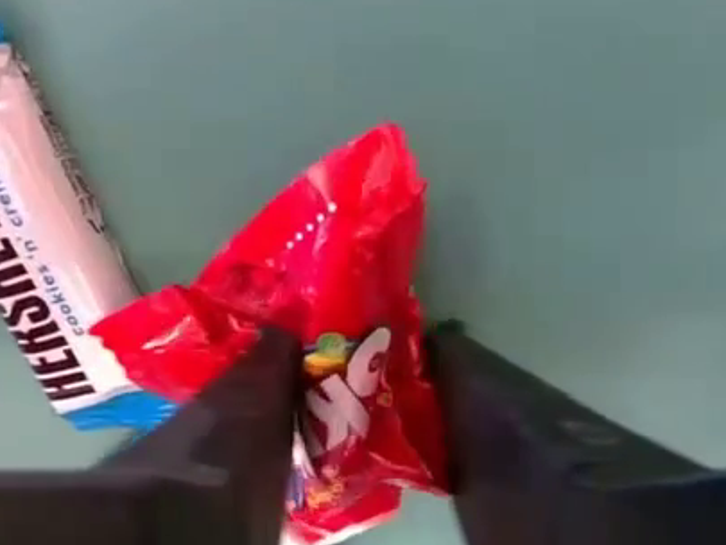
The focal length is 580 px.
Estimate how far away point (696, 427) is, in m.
0.112
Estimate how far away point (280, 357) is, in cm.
8.9
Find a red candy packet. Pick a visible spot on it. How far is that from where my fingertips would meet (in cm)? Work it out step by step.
Where the fingertips would meet: at (363, 350), depth ≈ 11.0 cm
Red candy packet: at (311, 271), depth ≈ 9.3 cm
Ahead = object depth - fingertip depth = 9.3 - 11.0 = -1.7 cm
Right of the fingertips ≈ -1.0 cm
Down from the fingertips ≈ -1.5 cm
Distance = √(ahead² + right² + down²) = √((-1.7)² + (-1.0)² + (-1.5)²) = 2.5 cm
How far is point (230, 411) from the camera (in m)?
0.071
